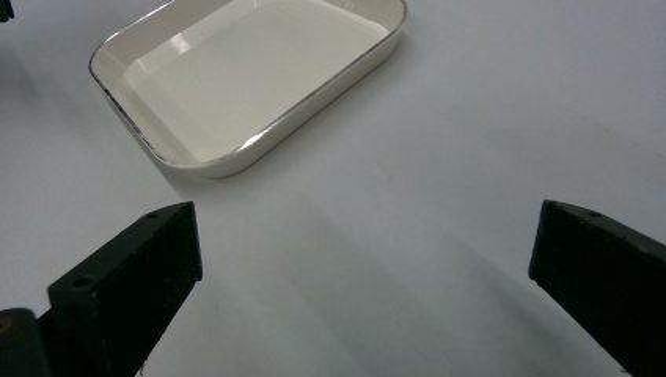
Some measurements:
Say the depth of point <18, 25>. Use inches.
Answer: about 11.6 in
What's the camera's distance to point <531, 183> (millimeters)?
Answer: about 132 mm
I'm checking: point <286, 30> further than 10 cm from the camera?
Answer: yes
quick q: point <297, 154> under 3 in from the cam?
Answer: no
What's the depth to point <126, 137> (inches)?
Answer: about 7.4 in
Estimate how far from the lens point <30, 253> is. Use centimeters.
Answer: about 15.5 cm
